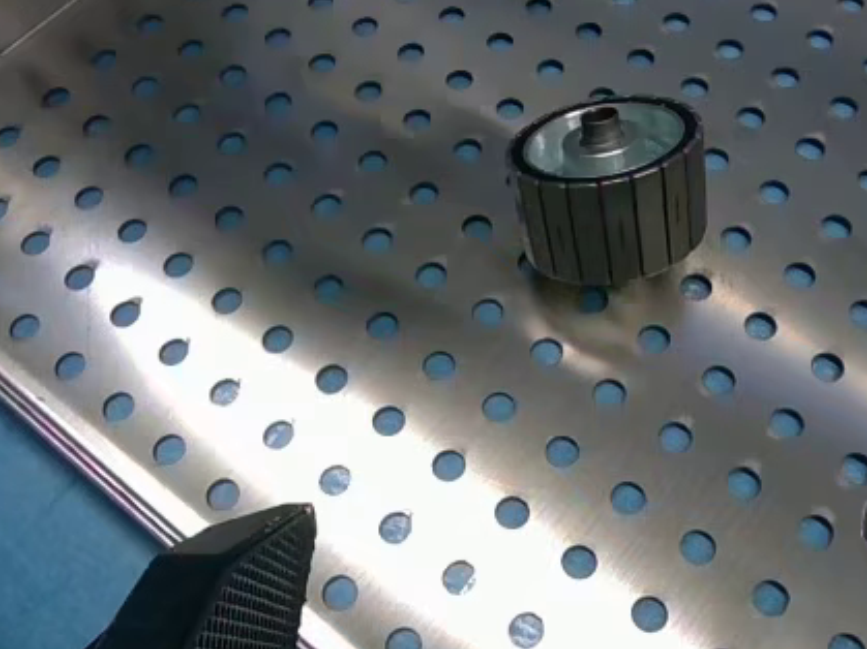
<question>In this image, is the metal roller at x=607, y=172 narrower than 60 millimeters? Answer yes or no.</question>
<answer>yes</answer>
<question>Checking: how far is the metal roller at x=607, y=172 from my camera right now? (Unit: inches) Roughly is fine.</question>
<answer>Somewhere near 7 inches.</answer>
